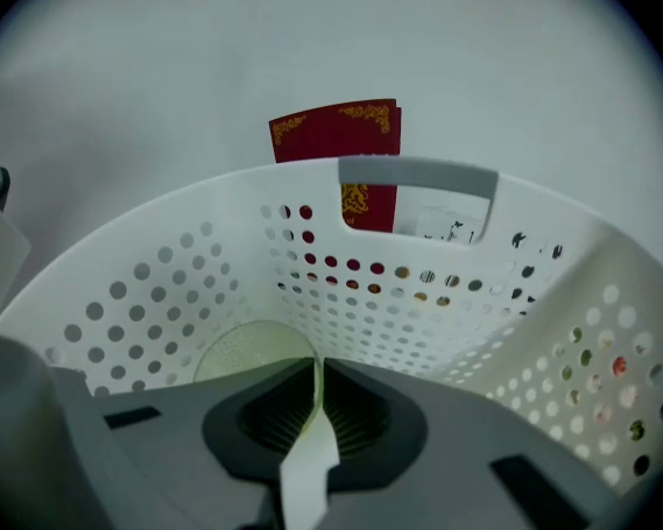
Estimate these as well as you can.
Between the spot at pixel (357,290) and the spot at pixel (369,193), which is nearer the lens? the spot at pixel (357,290)
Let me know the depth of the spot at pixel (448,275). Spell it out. nine centimetres
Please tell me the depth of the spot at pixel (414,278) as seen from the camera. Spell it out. ten centimetres
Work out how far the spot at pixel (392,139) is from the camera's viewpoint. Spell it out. sixteen centimetres
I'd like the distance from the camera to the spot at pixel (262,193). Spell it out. eleven centimetres
